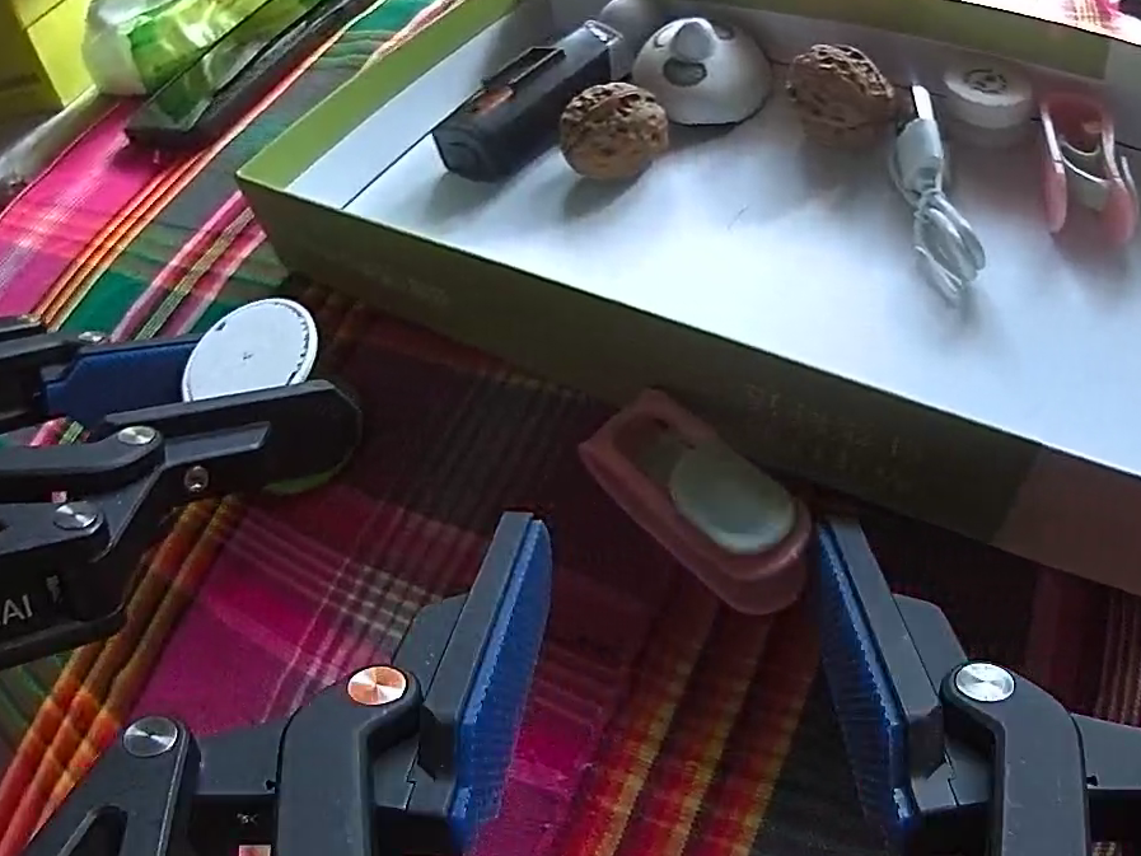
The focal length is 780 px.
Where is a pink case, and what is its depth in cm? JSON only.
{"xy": [757, 584], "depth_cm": 12.2}
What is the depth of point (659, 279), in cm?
19.0
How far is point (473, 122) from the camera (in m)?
0.212
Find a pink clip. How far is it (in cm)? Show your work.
Pixel: (651, 458)
Opposite edges: (665, 549), (742, 458)
Size in the image = √((742 - 665)² + (549 - 458)²) = 119 px
Real size ≈ 2.1 cm
Distance from the camera = focal length · real size / size in the image = 780 · 2.1 / 119 = 13.8 cm
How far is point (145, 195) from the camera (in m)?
0.267
